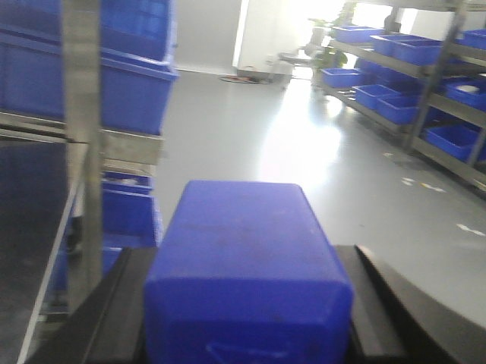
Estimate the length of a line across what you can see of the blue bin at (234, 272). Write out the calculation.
Real span: about 3.8 cm
Edge pixels: (149, 272), (345, 272)
Span in the image = 345 - 149 = 196 px
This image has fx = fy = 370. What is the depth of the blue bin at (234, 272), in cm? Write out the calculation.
Depth = focal length * real span / span in the image = 370 * 3.8 / 196 = 7.2 cm
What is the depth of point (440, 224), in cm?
220.3
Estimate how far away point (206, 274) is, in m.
0.072
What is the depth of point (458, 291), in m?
1.691
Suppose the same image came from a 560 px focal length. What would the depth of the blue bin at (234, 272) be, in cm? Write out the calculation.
Depth = focal length * real span / span in the image = 560 * 3.8 / 196 = 10.9 cm
